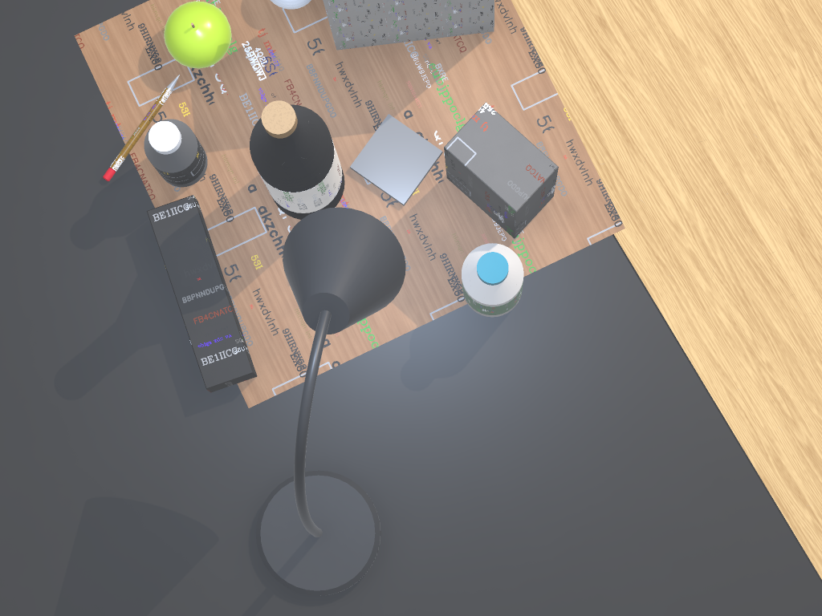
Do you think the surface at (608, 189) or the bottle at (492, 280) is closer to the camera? The bottle at (492, 280).
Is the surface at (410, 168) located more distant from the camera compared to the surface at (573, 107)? No.
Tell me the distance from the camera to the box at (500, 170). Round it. 2.0 meters.
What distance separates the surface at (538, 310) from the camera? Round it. 2.1 meters.
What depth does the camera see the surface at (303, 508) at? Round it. 1.9 meters.
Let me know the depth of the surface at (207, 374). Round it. 2.1 meters.
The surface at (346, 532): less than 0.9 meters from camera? No.
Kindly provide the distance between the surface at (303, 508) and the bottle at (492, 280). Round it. 0.3 meters.
